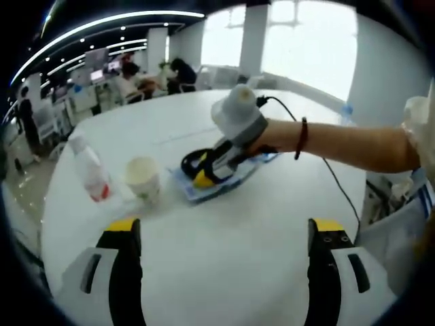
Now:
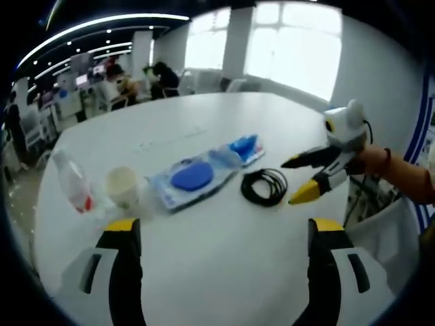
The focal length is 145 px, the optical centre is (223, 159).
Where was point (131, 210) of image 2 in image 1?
[150, 200]
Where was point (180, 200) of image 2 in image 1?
[202, 192]
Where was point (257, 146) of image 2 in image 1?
hidden
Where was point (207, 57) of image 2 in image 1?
[224, 54]
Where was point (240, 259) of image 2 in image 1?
[260, 254]
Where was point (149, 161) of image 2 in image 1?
[170, 153]
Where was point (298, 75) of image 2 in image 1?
[315, 73]
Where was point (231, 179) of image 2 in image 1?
[253, 173]
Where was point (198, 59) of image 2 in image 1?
[215, 56]
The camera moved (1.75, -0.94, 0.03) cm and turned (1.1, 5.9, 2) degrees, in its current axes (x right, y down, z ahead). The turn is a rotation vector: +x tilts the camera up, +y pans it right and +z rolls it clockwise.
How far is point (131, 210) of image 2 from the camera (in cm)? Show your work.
In image 1: (150, 200)
Lens distortion: too large to triangulate
Estimated depth ≈ 21.5 cm
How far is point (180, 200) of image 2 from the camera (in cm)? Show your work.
In image 1: (202, 192)
Lens distortion: small
Without the rotation = (202, 192) rotated by (-1.1, -5.9, -2) degrees = (188, 197)
Shift in x = 188 - 180 = 8 px, too small to triangulate
Estimated depth ≈ 27.1 cm
